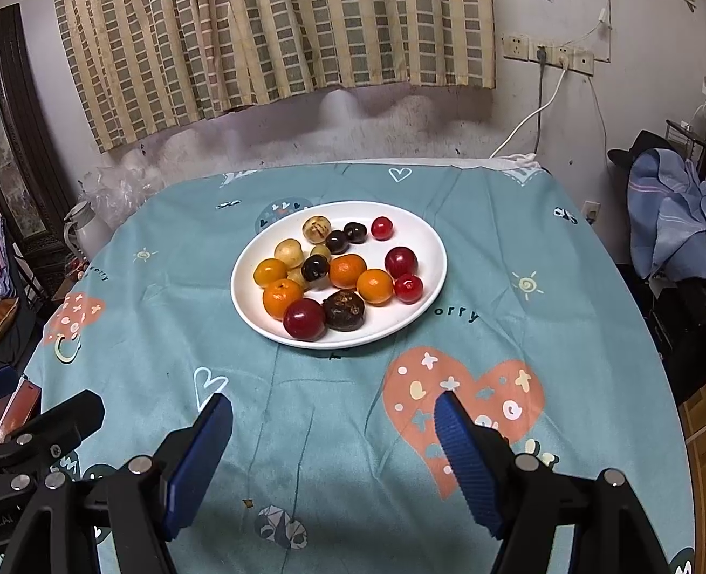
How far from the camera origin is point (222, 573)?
0.174 metres

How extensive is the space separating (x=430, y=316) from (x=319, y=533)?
0.240m

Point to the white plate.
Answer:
(389,320)

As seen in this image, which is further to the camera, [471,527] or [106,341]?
[106,341]

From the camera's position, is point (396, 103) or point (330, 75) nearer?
point (330, 75)

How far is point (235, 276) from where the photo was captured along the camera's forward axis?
38.6 cm

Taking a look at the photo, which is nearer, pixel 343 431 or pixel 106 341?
pixel 343 431

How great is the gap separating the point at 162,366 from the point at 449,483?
0.331 m

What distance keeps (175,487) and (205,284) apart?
15.84 inches

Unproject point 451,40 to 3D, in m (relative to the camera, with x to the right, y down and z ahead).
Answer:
(0.278, -0.683, 0.699)

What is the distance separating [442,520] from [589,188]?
1.316m

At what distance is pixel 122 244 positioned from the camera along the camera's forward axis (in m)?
0.545

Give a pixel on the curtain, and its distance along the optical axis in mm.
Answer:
(275, 34), 702 mm

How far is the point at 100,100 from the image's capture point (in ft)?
2.779

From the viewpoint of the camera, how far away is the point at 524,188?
49.0 cm

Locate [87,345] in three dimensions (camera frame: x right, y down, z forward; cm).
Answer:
(-38.9, 7.8, 36.5)

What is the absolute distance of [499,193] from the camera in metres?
0.490

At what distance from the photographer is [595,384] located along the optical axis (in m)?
0.247

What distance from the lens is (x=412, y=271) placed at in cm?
36.8
